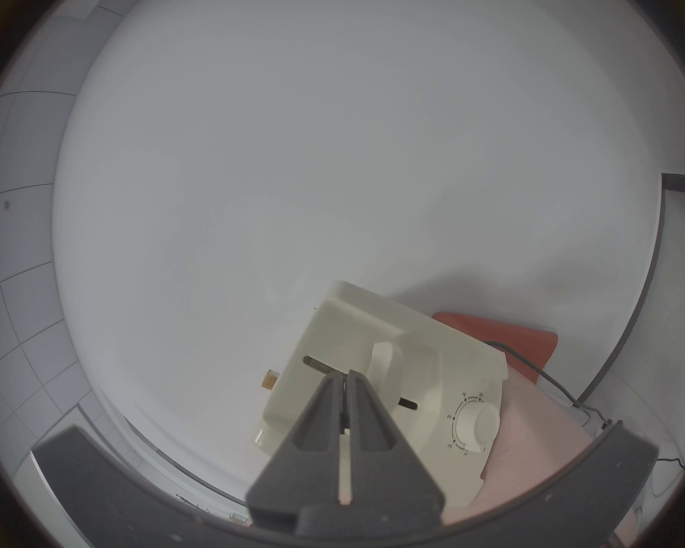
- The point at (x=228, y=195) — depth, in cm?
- About 26.4 cm from the camera.
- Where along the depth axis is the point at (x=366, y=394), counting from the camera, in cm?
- Close to 7.1 cm.
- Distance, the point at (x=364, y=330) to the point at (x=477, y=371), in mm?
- Best guess: 88 mm.
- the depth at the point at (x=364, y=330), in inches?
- I'd say 4.4 in.
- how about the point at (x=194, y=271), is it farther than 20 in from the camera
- No.
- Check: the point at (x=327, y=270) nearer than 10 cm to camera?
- No.
